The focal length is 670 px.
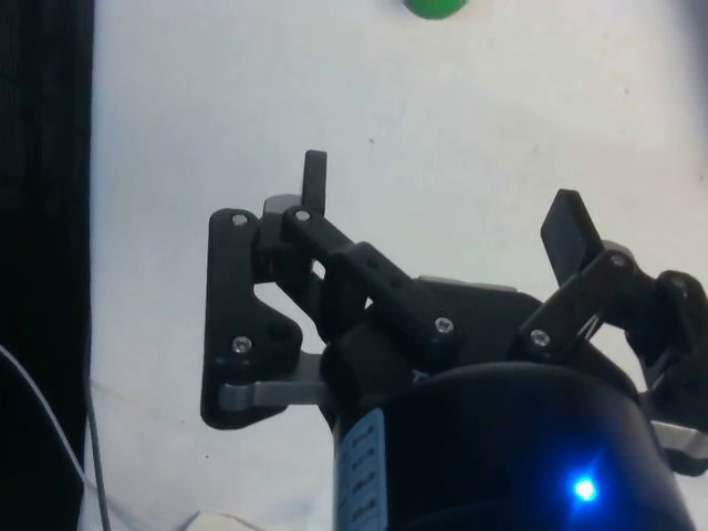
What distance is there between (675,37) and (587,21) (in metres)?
0.056

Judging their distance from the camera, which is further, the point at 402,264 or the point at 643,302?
the point at 402,264

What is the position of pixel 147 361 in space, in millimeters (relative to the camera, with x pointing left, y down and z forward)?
(188, 76, 610)

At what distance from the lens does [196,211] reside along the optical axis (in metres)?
0.503

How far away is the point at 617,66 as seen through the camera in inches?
16.76

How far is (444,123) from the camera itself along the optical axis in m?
0.452

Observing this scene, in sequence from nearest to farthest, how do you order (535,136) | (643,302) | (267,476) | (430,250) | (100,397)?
(643,302)
(535,136)
(430,250)
(100,397)
(267,476)

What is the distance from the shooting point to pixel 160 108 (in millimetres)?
450

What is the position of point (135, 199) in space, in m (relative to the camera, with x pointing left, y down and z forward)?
(0.162, -0.057, 0.498)

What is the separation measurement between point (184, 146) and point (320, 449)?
35.7 cm

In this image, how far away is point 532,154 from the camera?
0.466 meters

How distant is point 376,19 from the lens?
0.409 meters

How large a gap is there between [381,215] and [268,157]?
0.306 ft

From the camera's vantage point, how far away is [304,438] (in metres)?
0.680

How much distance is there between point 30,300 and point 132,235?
4.59 inches

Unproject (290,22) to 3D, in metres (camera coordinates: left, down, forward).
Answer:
(0.040, -0.155, 0.411)

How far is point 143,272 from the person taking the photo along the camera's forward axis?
543 mm

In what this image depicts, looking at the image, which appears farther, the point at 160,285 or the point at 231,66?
the point at 160,285

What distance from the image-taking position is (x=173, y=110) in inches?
17.72

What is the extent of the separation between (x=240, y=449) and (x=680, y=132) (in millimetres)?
495

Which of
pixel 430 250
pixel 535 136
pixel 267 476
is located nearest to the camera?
pixel 535 136

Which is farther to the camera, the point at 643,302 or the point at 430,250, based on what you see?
the point at 430,250

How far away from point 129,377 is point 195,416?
7.6 centimetres
